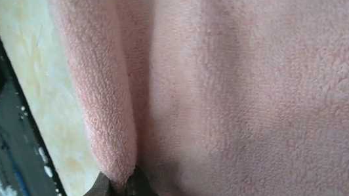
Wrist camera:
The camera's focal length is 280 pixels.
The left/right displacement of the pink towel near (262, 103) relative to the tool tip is 5.0 centimetres to the right.
